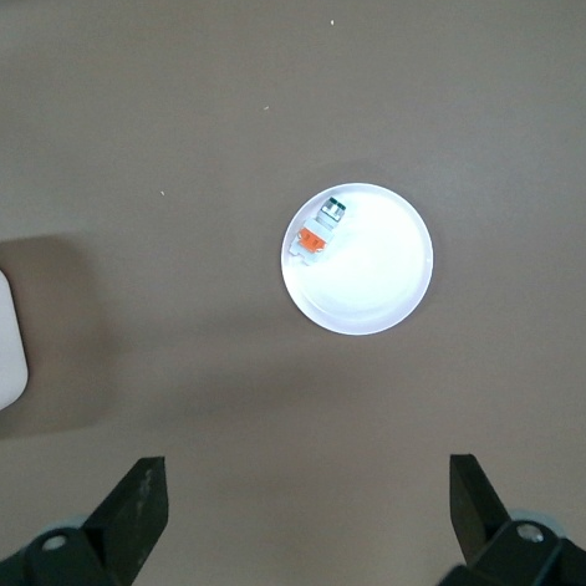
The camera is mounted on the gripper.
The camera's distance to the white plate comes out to 60.4 cm.
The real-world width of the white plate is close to 18.6 cm.
